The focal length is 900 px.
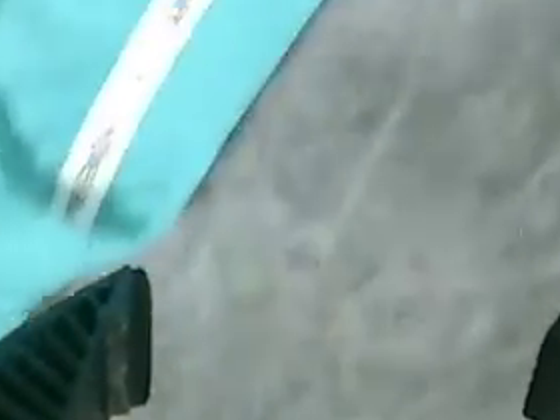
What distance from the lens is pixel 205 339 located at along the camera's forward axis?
205 millimetres

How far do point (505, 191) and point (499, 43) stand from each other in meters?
0.03

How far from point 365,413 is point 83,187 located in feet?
0.28

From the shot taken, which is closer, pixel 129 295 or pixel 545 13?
pixel 129 295

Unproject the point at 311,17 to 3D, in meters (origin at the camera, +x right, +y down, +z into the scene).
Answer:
(0.006, -0.040, 0.184)

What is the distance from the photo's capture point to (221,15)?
0.18m

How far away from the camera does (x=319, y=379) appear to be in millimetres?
213

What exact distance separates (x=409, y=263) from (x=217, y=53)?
65 millimetres

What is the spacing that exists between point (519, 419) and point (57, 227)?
0.394 feet

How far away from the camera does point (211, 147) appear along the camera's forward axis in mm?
189

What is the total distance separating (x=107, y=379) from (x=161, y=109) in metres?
0.08

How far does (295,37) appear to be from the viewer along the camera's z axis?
0.605 ft

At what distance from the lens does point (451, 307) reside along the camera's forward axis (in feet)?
0.70

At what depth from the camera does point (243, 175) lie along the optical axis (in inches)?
7.61

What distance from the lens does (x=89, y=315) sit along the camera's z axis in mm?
122

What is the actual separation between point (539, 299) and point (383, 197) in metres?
0.05

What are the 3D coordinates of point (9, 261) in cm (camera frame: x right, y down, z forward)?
(-5.8, 1.1, 19.1)

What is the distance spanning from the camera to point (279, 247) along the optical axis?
20.0 centimetres

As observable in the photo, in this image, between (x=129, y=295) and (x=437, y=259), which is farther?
(x=437, y=259)

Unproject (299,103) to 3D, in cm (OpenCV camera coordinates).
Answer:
(0.4, -2.3, 19.0)
